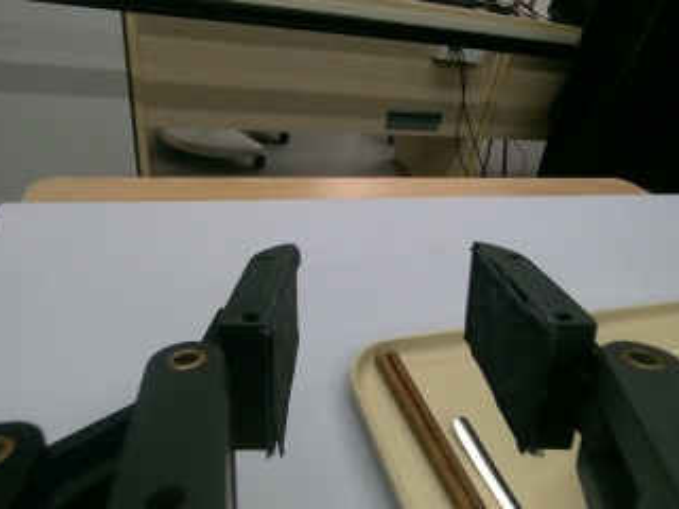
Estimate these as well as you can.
(1) Which one is farther, camera-wise: the point at x=164, y=107 or the point at x=107, y=484?
Solution: The point at x=164, y=107, by depth.
(2) Which one is farther, camera-wise: the point at x=211, y=107 or the point at x=15, y=39?
Solution: The point at x=211, y=107, by depth.
(3) Which one is farther, camera-wise: the point at x=300, y=374 or the point at x=7, y=117?
Solution: The point at x=7, y=117, by depth.
